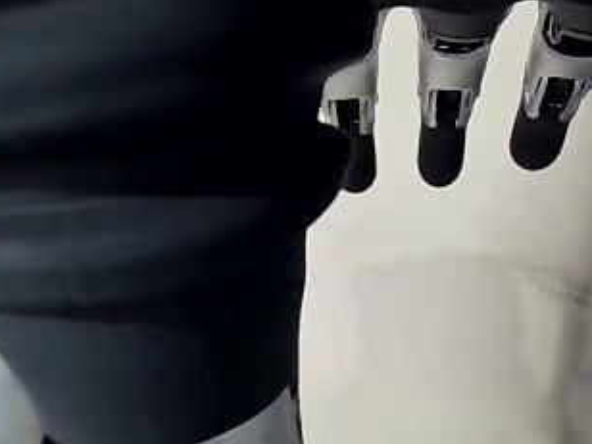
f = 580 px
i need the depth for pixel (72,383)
6.5 centimeters.
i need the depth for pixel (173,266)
6.0 centimeters.
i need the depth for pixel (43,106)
5.6 centimeters.
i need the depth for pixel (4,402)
48.7 centimeters.
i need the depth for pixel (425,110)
16.1 centimeters.
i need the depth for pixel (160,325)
6.2 centimeters.
